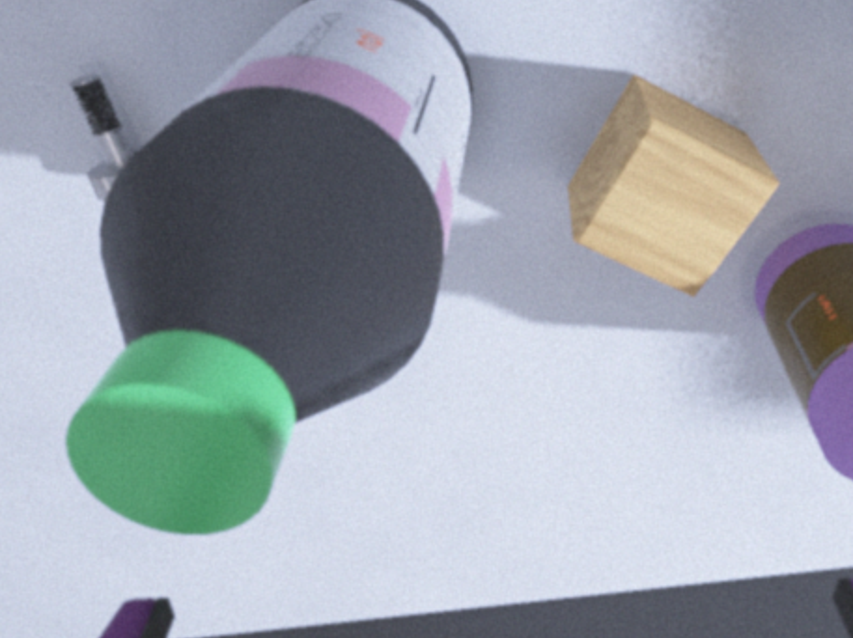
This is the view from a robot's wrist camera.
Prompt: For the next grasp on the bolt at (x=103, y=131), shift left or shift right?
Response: Left

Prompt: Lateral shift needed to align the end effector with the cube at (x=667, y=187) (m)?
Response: Right: 0.051 meters

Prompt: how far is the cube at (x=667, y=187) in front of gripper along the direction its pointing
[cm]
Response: 13.5 centimeters

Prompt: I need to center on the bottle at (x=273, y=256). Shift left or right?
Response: Left

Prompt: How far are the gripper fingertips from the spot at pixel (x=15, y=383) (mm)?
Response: 298 millimeters

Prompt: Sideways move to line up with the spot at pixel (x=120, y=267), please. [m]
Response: Left: 0.067 meters

